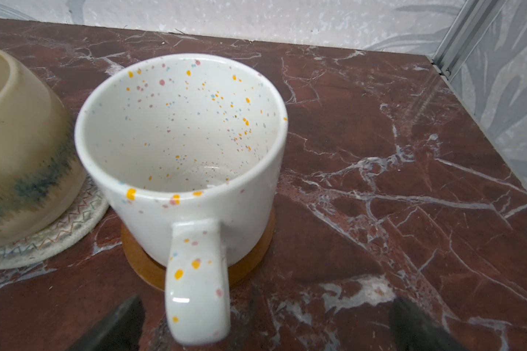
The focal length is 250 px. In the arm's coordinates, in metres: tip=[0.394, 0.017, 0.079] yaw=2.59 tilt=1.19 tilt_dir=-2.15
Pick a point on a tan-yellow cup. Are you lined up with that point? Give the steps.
Tan-yellow cup: at (1, 169)
Spot straight below the gripper: (251, 341)
Offset right in the image ≈ -0.125 m
Offset up in the image ≈ 0.054 m
Image right, in the arm's axes = (cos(yaw), sin(yaw)) = (cos(2.59), sin(2.59)) = (-0.852, 0.524)
Image up, in the arm's axes = (-sin(yaw), cos(yaw)) = (-0.524, -0.852)
Move = offset right * image right + offset up * image up = -0.125 * (-0.852, 0.524) + 0.054 * (-0.524, -0.852) = (0.078, -0.112) m
Target = tip + move = (0.394, 0.017) + (0.078, -0.112) = (0.472, -0.095) m
Length of the move = sqrt(0.078^2 + (-0.112)^2) = 0.136 m
Lined up (within 0.02 m)? 0.136 >= 0.02, so no
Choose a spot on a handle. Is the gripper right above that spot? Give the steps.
Handle: at (197, 296)
Spot straight below the gripper: (251, 341)
Offset right in the image ≈ -0.020 m
Offset up in the image ≈ -0.003 m
Image right, in the arm's axes = (cos(yaw), sin(yaw)) = (cos(2.59), sin(2.59)) = (-0.852, 0.524)
Image up, in the arm's axes = (-sin(yaw), cos(yaw)) = (-0.524, -0.852)
Move = offset right * image right + offset up * image up = -0.020 * (-0.852, 0.524) + (-0.003) * (-0.524, -0.852) = (0.019, -0.008) m
Target = tip + move = (0.394, 0.017) + (0.019, -0.008) = (0.413, 0.009) m
Length of the move = sqrt(0.019^2 + (-0.008)^2) = 0.021 m
Lined up (within 0.02 m)? 0.021 >= 0.02, so no
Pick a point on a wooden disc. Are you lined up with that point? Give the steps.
Wooden disc: at (148, 269)
Spot straight below the gripper: (251, 341)
Offset right in the image ≈ -0.067 m
Offset up in the image ≈ 0.034 m
Image right, in the arm's axes = (cos(yaw), sin(yaw)) = (cos(2.59), sin(2.59)) = (-0.852, 0.524)
Image up, in the arm's axes = (-sin(yaw), cos(yaw)) = (-0.524, -0.852)
Move = offset right * image right + offset up * image up = -0.067 * (-0.852, 0.524) + 0.034 * (-0.524, -0.852) = (0.039, -0.064) m
Target = tip + move = (0.394, 0.017) + (0.039, -0.064) = (0.433, -0.047) m
Length of the move = sqrt(0.039^2 + (-0.064)^2) = 0.075 m
Lined up (within 0.02 m)? 0.075 >= 0.02, so no
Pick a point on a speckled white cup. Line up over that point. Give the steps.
Speckled white cup: at (182, 124)
Spot straight below the gripper: (251, 341)
Offset right in the image ≈ -0.049 m
Offset up in the image ≈ 0.097 m
Image right, in the arm's axes = (cos(yaw), sin(yaw)) = (cos(2.59), sin(2.59)) = (-0.852, 0.524)
Image up, in the arm's axes = (-sin(yaw), cos(yaw)) = (-0.524, -0.852)
Move = offset right * image right + offset up * image up = -0.049 * (-0.852, 0.524) + 0.097 * (-0.524, -0.852) = (-0.009, -0.108) m
Target = tip + move = (0.394, 0.017) + (-0.009, -0.108) = (0.385, -0.091) m
Length of the move = sqrt((-0.009)^2 + (-0.108)^2) = 0.108 m
Lined up already (within 0.02 m)? 0.108 >= 0.02, so no
